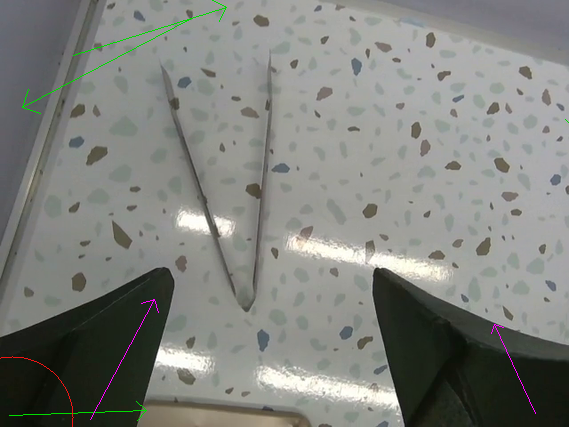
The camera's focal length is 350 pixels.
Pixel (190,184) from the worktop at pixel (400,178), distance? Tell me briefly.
Roughly 0.235 m in a straight line.

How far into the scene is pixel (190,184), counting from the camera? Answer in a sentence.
Pixel (190,184) sits about 0.374 m away.

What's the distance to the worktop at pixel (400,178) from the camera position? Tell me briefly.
About 0.397 m.

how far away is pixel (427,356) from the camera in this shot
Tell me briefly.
Depth: 0.093 m.

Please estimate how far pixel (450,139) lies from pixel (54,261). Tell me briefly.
About 0.456 m.

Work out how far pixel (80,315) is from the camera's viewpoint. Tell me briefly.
Maybe 0.090 m.

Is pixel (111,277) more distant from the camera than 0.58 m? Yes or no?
no

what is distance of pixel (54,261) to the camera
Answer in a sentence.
It's about 0.352 m away.

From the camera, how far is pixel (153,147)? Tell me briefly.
Roughly 0.375 m from the viewpoint.

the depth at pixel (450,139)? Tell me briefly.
About 0.409 m from the camera.

